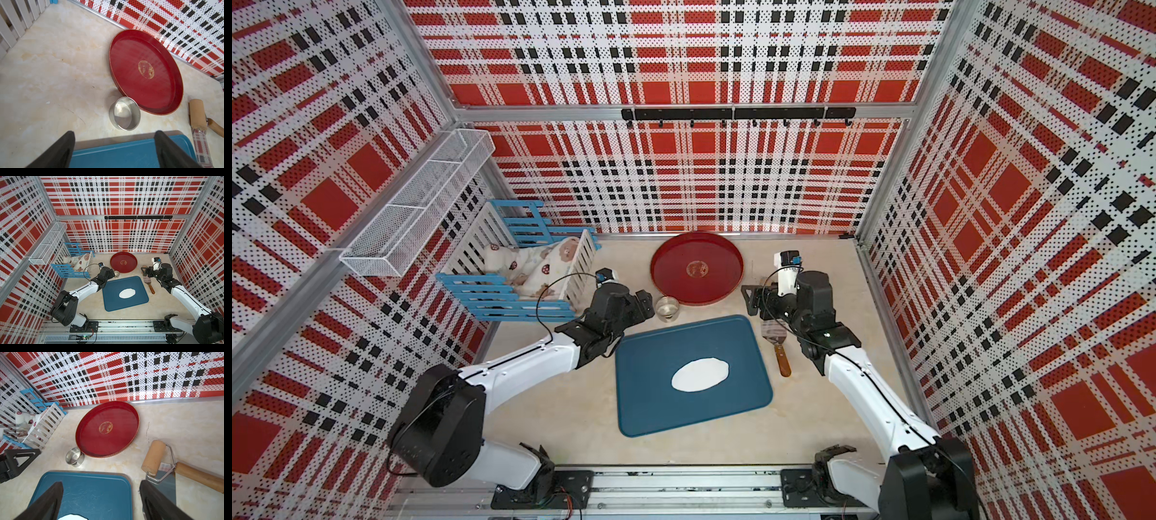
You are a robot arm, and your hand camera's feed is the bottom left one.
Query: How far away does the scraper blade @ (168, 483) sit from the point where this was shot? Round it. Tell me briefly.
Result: 0.26 meters from the camera.
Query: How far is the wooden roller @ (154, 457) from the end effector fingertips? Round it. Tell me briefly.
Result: It measures 0.24 meters.
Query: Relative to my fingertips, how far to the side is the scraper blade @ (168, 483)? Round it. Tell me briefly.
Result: Roughly 0.19 meters right for the scraper blade @ (168, 483).
